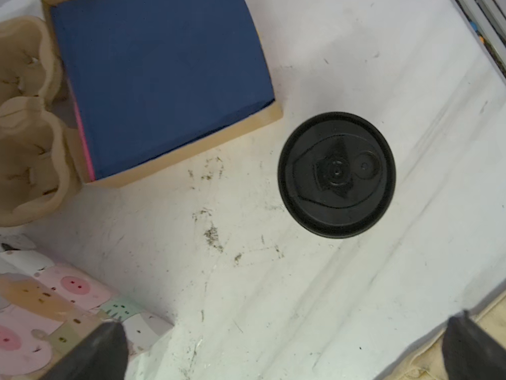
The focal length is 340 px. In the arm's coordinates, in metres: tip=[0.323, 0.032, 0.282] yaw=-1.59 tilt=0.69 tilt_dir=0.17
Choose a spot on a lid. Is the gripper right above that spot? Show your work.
Lid: at (335, 168)
Going straight down, the gripper lands at: (317, 252)
Error right in the image: about 0.020 m
Error up in the image: about 0.063 m
Image right, in the arm's axes = (cos(yaw), sin(yaw)) = (cos(-1.59), sin(-1.59)) = (-0.019, -1.000)
Image up, in the arm's axes = (-sin(yaw), cos(yaw)) = (1.000, -0.019)
Move = error right * image right + error up * image up = 0.020 * (-0.019, -1.000) + 0.063 * (1.000, -0.019) = (0.063, -0.021) m
Target = tip + move = (0.323, 0.032) + (0.063, -0.021) = (0.386, 0.011) m
Length of the move = sqrt(0.063^2 + (-0.021)^2) = 0.066 m
Lined up (within 0.02 m)? 0.066 >= 0.02, so no
